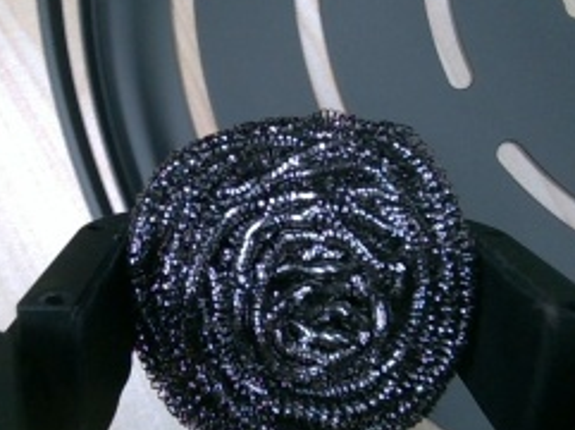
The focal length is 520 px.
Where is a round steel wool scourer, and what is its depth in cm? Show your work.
Position in the image: (301, 252)
Edge pixels: (139, 306), (471, 271)
Apparent size = sqrt((471 - 139)^2 + (306 - 271)^2) = 334 px
Physical size: about 4.6 cm
Depth = focal length * physical size / apparent size = 520 * 4.6 / 334 = 7.2 cm
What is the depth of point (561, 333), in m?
0.063
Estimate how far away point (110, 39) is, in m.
0.170
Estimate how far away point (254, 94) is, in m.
0.167
